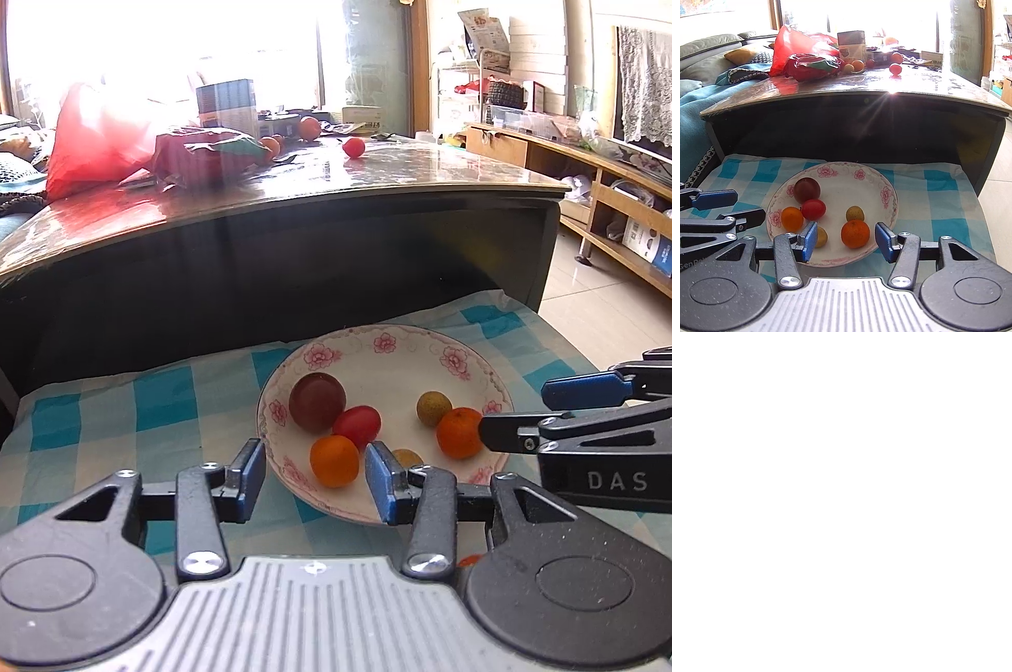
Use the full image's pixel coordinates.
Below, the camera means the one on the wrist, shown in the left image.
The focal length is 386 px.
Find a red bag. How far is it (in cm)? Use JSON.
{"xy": [94, 140], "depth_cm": 45.8}
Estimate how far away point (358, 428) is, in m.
0.253
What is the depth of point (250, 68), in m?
2.016
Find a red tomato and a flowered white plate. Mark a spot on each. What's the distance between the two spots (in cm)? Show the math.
Red tomato: pixel (357, 421), depth ≈ 25.4 cm
Flowered white plate: pixel (393, 336), depth ≈ 32.7 cm
Offset across the image ≈ 7.2 cm
Depth offset = 32.7 − 25.4 = 7.3 cm
Distance = √(offset across the image² + depth offset²) = √(7.2² + 7.3²) = 10.3 cm
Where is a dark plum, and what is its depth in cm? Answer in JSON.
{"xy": [319, 402], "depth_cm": 26.5}
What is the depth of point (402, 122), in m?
2.422
